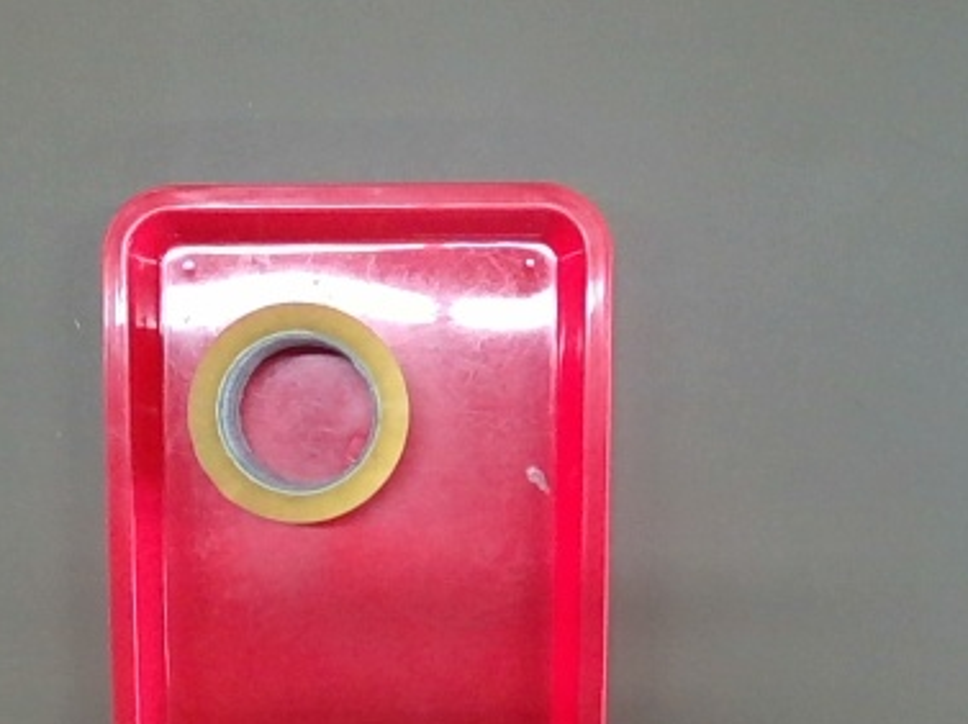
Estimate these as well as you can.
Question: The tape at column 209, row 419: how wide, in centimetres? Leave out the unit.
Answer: 11.1

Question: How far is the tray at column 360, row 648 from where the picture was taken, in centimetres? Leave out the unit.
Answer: 55.9

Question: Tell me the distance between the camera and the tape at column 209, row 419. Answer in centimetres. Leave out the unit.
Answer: 50.2

